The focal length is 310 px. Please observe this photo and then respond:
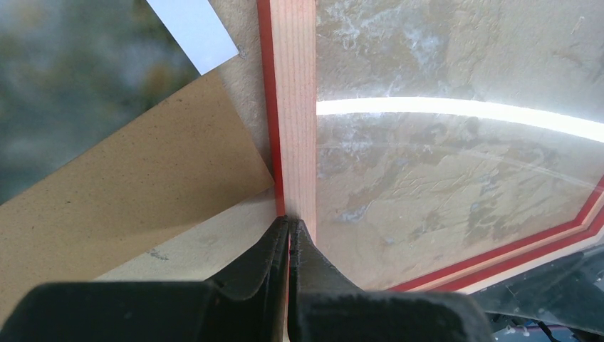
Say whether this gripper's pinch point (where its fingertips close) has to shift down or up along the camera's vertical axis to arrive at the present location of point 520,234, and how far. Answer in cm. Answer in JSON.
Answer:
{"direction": "down", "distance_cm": 3.4}

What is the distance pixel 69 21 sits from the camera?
9.2 cm

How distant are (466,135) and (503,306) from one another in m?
0.309

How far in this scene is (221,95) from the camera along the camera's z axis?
0.397ft

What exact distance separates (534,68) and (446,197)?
9.4cm

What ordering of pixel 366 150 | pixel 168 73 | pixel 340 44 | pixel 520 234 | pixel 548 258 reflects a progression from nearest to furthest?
1. pixel 168 73
2. pixel 340 44
3. pixel 366 150
4. pixel 520 234
5. pixel 548 258

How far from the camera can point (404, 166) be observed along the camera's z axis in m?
0.184

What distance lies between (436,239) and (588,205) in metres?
0.195

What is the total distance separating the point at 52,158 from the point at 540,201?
0.343 metres

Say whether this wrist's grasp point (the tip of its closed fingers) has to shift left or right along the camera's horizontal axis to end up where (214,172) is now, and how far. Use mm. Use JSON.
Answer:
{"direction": "left", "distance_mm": 34}

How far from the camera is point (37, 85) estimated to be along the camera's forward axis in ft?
0.320

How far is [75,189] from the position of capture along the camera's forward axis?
4.70 inches

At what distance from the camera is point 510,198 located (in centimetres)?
24.8

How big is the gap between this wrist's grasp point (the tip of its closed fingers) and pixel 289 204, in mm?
10

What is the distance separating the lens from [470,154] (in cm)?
19.9

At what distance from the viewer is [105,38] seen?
9.7 centimetres

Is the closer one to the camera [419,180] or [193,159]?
[193,159]

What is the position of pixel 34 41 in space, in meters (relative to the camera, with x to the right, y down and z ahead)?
(-0.082, -0.040, 0.092)

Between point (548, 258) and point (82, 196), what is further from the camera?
point (548, 258)

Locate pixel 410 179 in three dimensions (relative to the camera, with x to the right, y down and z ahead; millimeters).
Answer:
(65, 3, 191)

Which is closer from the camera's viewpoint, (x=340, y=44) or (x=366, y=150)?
(x=340, y=44)

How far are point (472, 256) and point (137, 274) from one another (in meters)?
0.272

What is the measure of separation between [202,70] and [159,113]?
23 millimetres

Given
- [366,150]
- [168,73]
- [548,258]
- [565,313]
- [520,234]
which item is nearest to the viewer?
[168,73]

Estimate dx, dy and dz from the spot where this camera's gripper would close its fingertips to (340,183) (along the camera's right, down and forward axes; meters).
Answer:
(0.027, -0.019, 0.024)

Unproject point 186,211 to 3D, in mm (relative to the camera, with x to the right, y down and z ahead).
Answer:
(-57, 18, 144)

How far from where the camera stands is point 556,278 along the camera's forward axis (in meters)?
0.384
